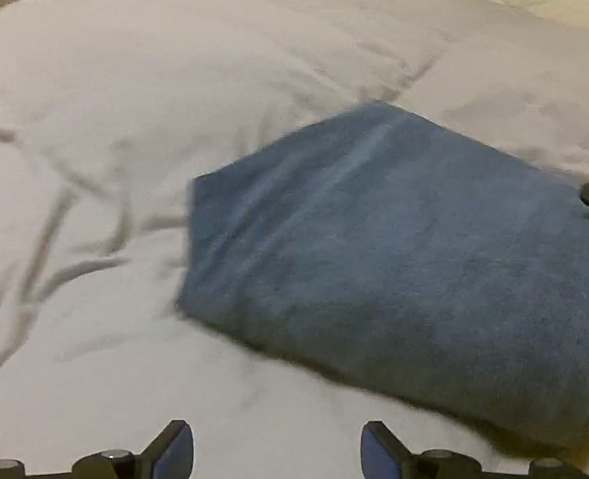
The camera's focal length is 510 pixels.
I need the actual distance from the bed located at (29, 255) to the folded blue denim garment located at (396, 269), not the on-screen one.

Approximately 0.263m.

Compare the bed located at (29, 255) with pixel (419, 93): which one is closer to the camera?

The bed located at (29, 255), it seems.

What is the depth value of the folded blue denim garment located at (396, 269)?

Approximately 0.272m.

